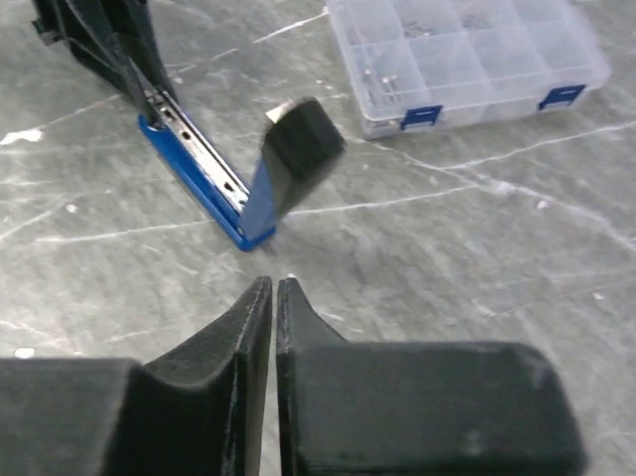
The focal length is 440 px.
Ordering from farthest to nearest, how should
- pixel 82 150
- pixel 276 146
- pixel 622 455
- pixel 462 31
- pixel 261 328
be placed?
pixel 462 31 > pixel 82 150 > pixel 622 455 > pixel 276 146 > pixel 261 328

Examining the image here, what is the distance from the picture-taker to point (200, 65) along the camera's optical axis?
0.378 metres

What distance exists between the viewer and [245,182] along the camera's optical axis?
1.098 ft

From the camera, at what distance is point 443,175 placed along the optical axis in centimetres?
35.3

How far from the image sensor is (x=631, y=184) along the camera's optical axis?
36.4 centimetres

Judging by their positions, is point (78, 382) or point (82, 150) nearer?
point (78, 382)

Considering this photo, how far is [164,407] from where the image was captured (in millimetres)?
42

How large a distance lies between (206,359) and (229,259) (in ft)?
0.775

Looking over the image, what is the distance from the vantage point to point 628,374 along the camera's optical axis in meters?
0.302

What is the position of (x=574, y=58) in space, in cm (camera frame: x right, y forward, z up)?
(20.3, 35.5, 14.2)

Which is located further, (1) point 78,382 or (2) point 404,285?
(2) point 404,285

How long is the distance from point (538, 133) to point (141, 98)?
1.058 ft

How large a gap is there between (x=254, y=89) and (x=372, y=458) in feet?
1.234

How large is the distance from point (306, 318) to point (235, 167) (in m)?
0.255

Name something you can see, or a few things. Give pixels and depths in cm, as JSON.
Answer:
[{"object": "stapler", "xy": [201, 176], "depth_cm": 31.9}]

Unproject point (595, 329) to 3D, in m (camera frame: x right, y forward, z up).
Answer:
(0.191, 0.312, -0.063)

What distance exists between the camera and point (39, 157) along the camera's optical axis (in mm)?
329

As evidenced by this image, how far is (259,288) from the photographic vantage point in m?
0.130
